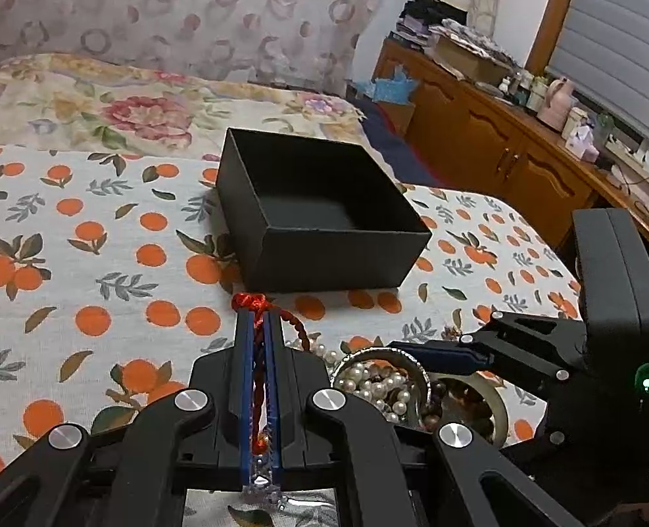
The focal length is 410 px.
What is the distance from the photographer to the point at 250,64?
1.972m

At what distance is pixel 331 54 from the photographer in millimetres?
2059

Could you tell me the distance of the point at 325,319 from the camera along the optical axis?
271 millimetres

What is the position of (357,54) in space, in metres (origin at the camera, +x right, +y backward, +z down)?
(0.231, -2.174, -1.222)

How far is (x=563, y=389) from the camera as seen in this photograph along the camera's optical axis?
0.171 metres

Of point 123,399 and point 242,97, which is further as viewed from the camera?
point 242,97

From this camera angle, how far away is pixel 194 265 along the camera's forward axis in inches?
10.40

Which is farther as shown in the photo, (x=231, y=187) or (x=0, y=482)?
(x=231, y=187)

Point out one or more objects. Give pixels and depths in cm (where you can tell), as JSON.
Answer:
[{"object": "orange-print bedspread", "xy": [29, 271], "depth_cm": 20.3}, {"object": "red braided cord bracelet", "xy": [259, 367]}, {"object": "open black box", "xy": [317, 209], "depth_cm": 36.7}]

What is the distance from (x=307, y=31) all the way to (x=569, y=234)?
164.1cm

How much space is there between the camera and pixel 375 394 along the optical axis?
0.704ft

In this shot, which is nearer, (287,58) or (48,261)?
(48,261)

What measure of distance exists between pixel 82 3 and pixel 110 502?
213.3 cm

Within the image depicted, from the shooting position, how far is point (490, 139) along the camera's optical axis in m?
1.598

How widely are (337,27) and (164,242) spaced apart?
2126mm

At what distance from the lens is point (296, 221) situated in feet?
1.117

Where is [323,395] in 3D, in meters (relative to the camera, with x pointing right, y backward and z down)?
(0.001, -0.085, 0.029)

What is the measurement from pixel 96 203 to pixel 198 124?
33.44 inches
